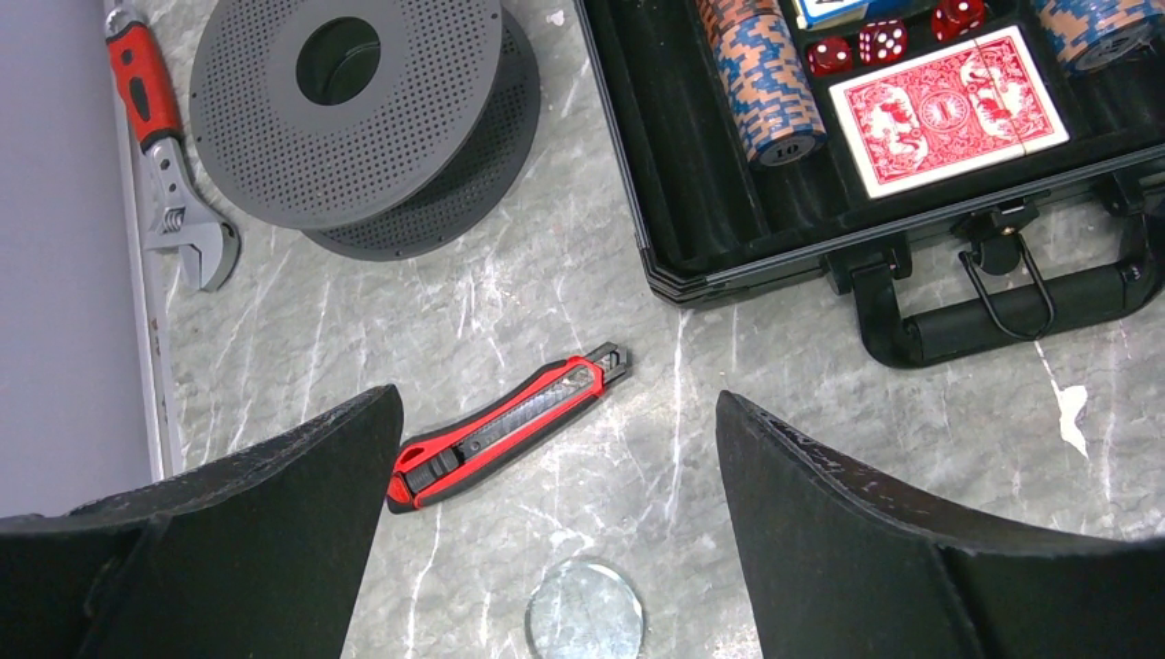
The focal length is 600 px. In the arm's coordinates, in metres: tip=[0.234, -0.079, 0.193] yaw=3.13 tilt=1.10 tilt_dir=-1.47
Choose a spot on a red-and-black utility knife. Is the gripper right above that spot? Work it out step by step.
Red-and-black utility knife: at (502, 429)
Spot straight below the gripper: (640, 430)
Offset right in the picture ~ -0.075 m
Offset up in the picture ~ 0.000 m
Picture right, in the arm's axes = (cos(yaw), sin(yaw)) = (cos(3.13), sin(3.13)) = (-1.000, 0.012)
Picture up, in the arm's axes = (-sin(yaw), cos(yaw)) = (-0.012, -1.000)
Move = offset right * picture right + offset up * picture up = -0.075 * (-1.000, 0.012) + 0.000 * (-0.012, -1.000) = (0.075, -0.001) m
Goal = tip + move = (0.234, -0.079) + (0.075, -0.001) = (0.309, -0.080) m
Length of the move = sqrt(0.075**2 + (-0.001)**2) = 0.075 m
Lined up (within 0.02 m)? 0.075 >= 0.02, so no
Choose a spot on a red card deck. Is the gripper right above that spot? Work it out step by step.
Red card deck: at (948, 111)
Spot straight below the gripper: (640, 430)
Offset right in the picture ~ 0.157 m
Offset up in the picture ~ 0.153 m
Picture right, in the arm's axes = (cos(yaw), sin(yaw)) = (cos(3.13), sin(3.13)) = (-1.000, 0.012)
Picture up, in the arm's axes = (-sin(yaw), cos(yaw)) = (-0.012, -1.000)
Move = offset right * picture right + offset up * picture up = 0.157 * (-1.000, 0.012) + 0.153 * (-0.012, -1.000) = (-0.159, -0.151) m
Goal = tip + move = (0.234, -0.079) + (-0.159, -0.151) = (0.075, -0.230) m
Length of the move = sqrt((-0.159)**2 + (-0.151)**2) = 0.219 m
Lined up (within 0.02 m)? 0.219 >= 0.02, so no
